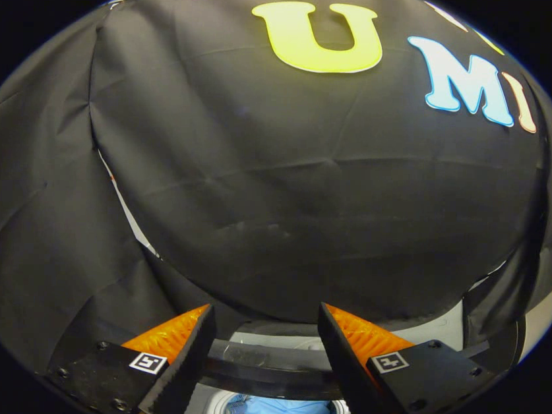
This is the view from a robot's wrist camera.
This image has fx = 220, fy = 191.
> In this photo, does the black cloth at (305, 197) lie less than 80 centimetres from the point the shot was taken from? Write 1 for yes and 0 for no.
1
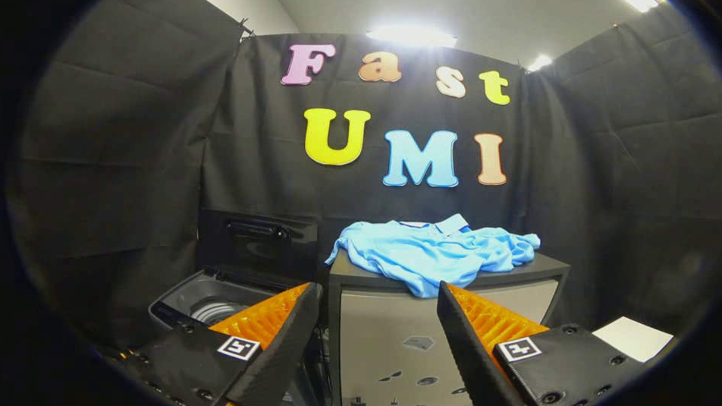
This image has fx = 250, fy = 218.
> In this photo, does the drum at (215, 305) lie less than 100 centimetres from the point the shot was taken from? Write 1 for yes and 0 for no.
1
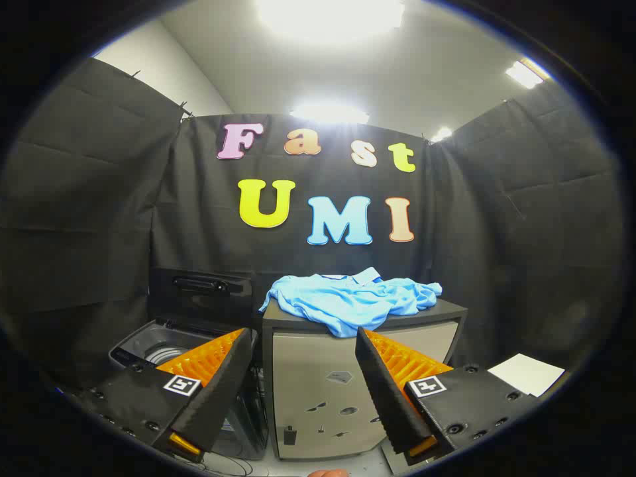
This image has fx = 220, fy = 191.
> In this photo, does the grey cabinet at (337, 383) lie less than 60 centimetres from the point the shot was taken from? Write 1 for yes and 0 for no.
1
